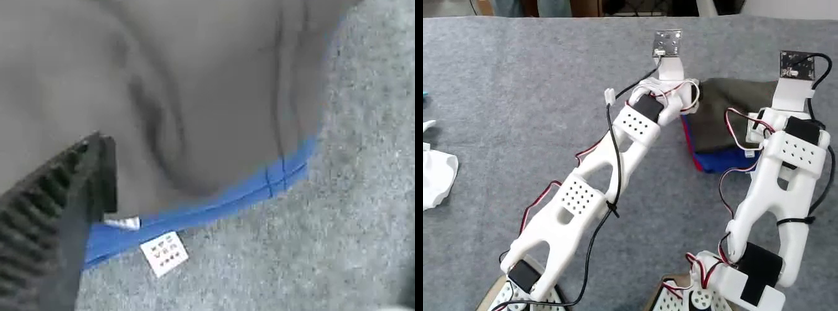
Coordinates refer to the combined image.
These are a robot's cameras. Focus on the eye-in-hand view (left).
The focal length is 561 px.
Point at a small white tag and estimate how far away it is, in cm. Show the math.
Position in the image: (161, 252)
Edge pixels: (149, 262), (182, 243)
Span in the image = √((182 - 149)² + (262 - 243)²) = 38 px
True span ≈ 1.5 cm
Distance from the camera = focal length × true span / span in the image = 561 × 1.5 / 38 = 22.1 cm
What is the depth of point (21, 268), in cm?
9.1
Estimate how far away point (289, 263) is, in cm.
22.7
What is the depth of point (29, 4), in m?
0.167
